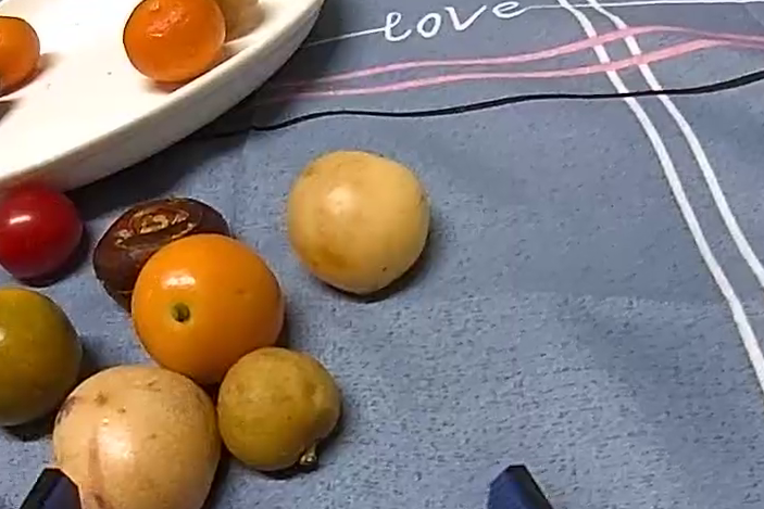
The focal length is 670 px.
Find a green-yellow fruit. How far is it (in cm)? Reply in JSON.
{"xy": [276, 397], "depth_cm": 14.3}
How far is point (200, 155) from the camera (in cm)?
24.5
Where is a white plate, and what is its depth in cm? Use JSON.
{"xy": [83, 103], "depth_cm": 29.8}
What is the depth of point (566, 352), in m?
0.153
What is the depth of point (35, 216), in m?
0.212
